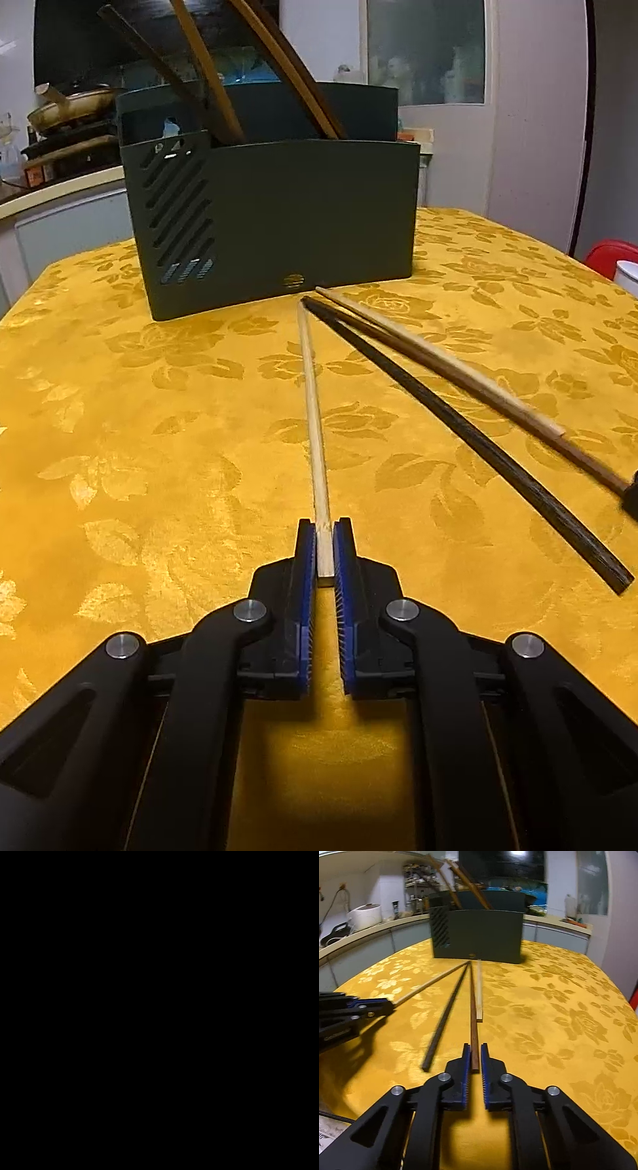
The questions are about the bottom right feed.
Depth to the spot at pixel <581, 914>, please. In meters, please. 0.858m
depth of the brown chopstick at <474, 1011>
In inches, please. 6.8in
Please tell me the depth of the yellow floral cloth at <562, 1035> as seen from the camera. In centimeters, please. 14.6cm
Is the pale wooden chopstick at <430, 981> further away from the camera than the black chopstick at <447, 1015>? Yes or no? yes
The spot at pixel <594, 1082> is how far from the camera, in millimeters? 97mm
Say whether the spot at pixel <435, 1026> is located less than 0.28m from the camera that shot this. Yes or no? yes
